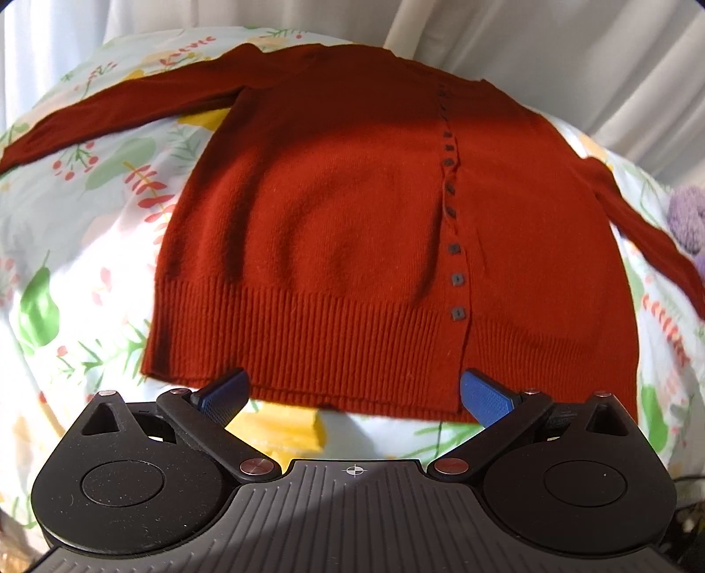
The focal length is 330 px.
Seen from the camera, of point column 484, row 526 and point column 510, row 146 the further one is point column 510, row 146.
Point column 632, row 292 sits twenty-nine centimetres from the camera.
Point column 269, row 367 appears at a camera distance of nineteen centimetres.
The camera sees point column 421, row 413 at a depth of nineteen centimetres.
The photo places point column 452, row 375 at a depth of twenty-one centimetres.
Point column 314, row 444 lies at roughly seventeen centimetres from the camera.
